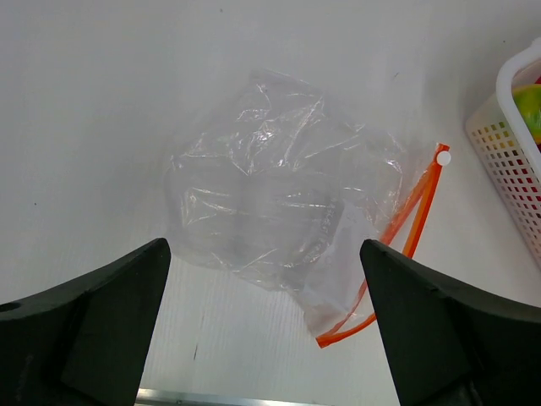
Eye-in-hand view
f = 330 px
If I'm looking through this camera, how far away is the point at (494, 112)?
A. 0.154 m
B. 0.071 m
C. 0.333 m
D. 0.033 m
C
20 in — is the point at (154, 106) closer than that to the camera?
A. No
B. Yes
B
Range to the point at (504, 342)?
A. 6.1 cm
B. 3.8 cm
A
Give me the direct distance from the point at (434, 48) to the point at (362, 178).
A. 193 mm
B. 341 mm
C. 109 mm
A
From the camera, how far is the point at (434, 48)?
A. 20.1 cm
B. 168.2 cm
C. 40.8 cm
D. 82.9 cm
C
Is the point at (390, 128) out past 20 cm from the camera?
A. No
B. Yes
B
